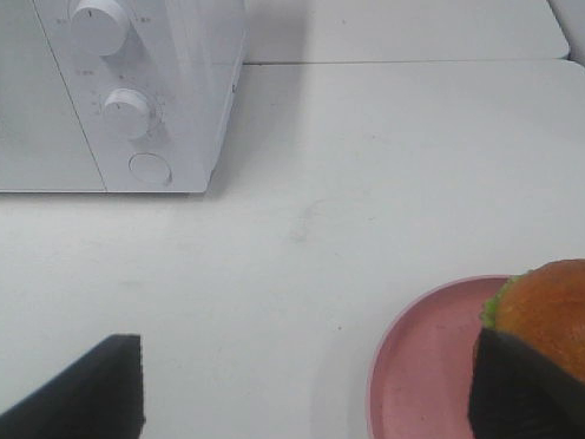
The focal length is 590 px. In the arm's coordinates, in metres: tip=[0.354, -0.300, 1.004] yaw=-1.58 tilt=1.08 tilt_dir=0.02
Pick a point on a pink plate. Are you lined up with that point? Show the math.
Pink plate: pixel (425, 411)
Spot straight below the gripper: below the image
Offset right in the image ≈ 0.072 m
Offset up in the image ≈ 0.110 m
Image right, in the arm's axes = (cos(yaw), sin(yaw)) = (cos(-1.58), sin(-1.58)) = (-0.009, -1.000)
Image up, in the arm's axes = (-sin(yaw), cos(yaw)) = (1.000, -0.009)
Move = offset right · image right + offset up · image up = 0.072 · (-0.009, -1.000) + 0.110 · (1.000, -0.009) = (0.109, -0.073) m
New position = tip + move = (0.354, -0.300) + (0.109, -0.073) = (0.463, -0.373) m
Distance to move = √(0.109² + (-0.073)²) = 0.131 m
Lined up (within 0.02 m)? 0.131 ≥ 0.02, so no
